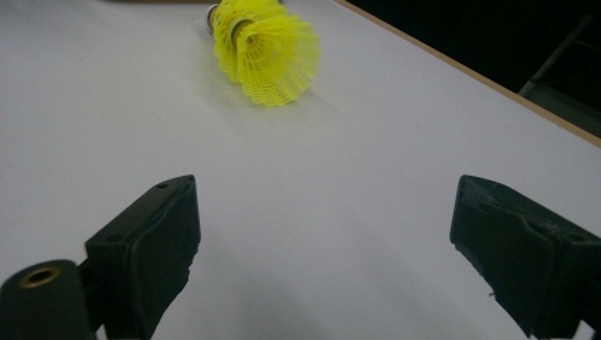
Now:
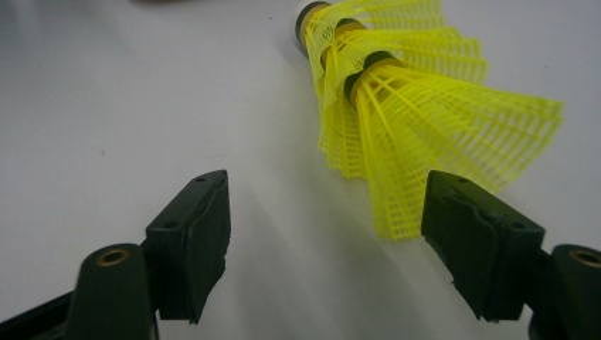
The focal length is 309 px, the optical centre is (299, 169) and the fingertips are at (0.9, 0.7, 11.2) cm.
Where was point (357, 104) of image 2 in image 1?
[237, 42]
